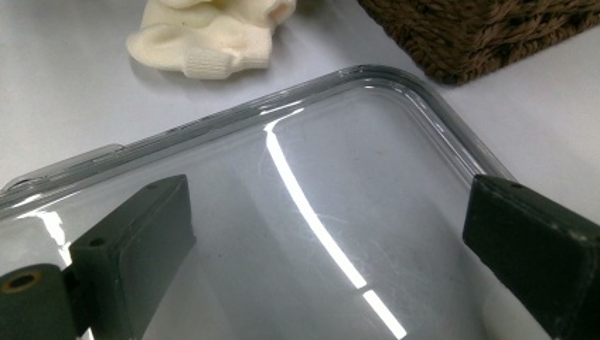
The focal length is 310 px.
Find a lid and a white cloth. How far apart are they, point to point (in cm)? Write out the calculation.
Lid: at (330, 169), depth: about 11.8 cm
White cloth: at (203, 38), depth: about 14.1 cm
Difference across the image: about 8.2 cm
Depth difference = 14.1 - 11.8 = 2.3 cm
Straight-line distance = sqrt(difference across the image^2 + depth difference^2) = sqrt(8.2^2 + 2.3^2) = 8.5 cm
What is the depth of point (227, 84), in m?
0.140
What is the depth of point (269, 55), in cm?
14.0
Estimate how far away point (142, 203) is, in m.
0.071
